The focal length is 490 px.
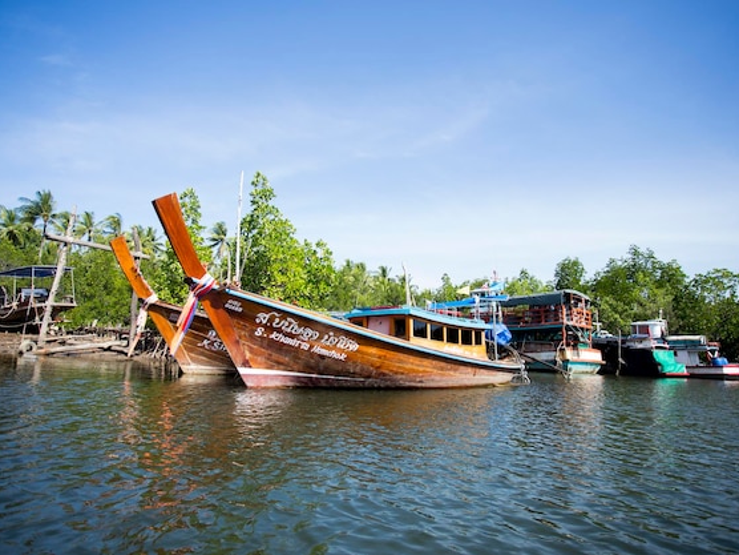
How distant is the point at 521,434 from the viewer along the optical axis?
1155 cm

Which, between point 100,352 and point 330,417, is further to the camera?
point 100,352

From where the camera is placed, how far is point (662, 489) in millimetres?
7719

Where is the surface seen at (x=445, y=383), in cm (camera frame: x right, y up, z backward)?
(321, -448, -2045)

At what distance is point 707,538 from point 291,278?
24.5m

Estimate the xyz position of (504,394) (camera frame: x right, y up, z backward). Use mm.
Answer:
(5564, -4834, -20045)

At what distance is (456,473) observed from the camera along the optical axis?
8030 millimetres

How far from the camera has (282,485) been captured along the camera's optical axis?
6.98 metres

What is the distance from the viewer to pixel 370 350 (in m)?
17.7

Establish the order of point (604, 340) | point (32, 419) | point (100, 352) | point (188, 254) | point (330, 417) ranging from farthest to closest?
point (604, 340) > point (100, 352) > point (188, 254) > point (330, 417) > point (32, 419)

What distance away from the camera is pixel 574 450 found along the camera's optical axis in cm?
1015

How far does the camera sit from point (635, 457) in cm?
982

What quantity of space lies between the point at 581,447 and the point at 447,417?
3.80 meters

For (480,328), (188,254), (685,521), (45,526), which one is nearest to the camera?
(45,526)

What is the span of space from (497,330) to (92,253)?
146 feet

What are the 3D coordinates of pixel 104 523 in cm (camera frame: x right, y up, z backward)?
(-291, -270, -536)

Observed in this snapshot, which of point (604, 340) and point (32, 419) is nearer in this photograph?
point (32, 419)

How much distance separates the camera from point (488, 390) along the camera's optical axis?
21.4 m

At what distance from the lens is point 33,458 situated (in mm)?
7570

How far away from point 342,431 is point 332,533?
5.22 m

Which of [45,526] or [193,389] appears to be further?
[193,389]

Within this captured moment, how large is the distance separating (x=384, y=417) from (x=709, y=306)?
152 ft

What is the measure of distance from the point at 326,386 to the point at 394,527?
1263 cm
